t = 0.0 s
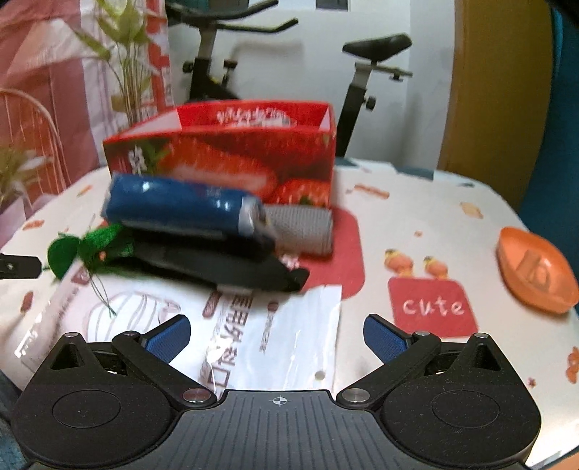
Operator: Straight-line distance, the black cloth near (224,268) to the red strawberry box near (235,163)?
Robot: 13.6 cm.
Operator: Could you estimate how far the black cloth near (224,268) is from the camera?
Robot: 21.8 cm.
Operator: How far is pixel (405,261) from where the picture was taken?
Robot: 28.9 cm.
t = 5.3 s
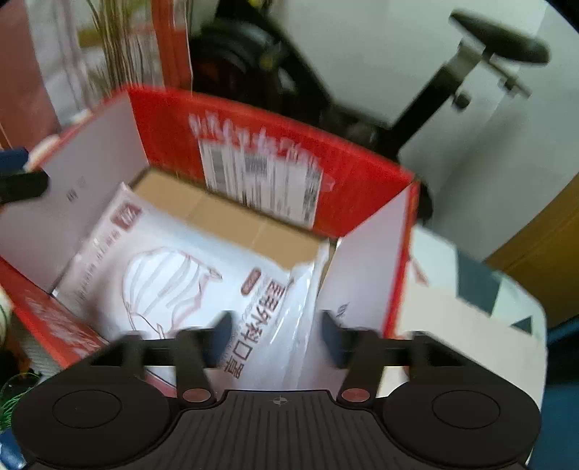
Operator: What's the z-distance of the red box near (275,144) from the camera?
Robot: 22.3 cm.
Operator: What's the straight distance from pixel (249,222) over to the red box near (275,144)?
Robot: 10.4 cm.
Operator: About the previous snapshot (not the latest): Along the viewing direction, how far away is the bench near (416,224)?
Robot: 34.7 cm.
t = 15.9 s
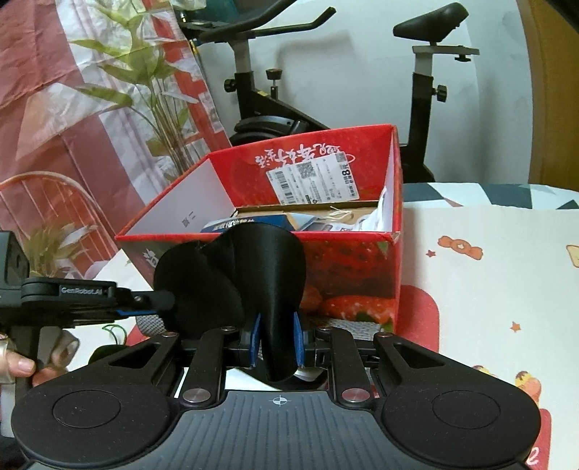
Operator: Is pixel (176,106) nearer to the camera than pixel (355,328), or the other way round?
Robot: Pixel (355,328).
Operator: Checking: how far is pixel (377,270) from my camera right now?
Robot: 17.0 cm.
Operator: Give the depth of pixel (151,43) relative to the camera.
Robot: 53.2 cm.
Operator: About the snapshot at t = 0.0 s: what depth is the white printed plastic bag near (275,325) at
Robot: 21.4 cm.
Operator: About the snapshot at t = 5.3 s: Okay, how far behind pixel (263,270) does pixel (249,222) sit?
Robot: 4.6 cm.
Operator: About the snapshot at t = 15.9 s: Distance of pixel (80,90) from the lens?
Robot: 40.8 cm.
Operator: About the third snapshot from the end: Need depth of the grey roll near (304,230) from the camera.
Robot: 28.1 cm.
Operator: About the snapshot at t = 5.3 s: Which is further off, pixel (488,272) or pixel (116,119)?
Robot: Pixel (488,272).
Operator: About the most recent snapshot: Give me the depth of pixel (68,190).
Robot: 44.2 cm.
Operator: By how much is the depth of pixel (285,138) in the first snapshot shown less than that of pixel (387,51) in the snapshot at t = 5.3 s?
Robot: 38.6 cm.
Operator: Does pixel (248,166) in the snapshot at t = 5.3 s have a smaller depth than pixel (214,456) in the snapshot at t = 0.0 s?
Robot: No.
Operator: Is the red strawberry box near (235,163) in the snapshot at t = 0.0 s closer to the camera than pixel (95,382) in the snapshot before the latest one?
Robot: No.
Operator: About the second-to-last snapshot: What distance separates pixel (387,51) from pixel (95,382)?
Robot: 100.8 cm.
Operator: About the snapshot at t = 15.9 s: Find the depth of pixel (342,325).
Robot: 21.3 cm.
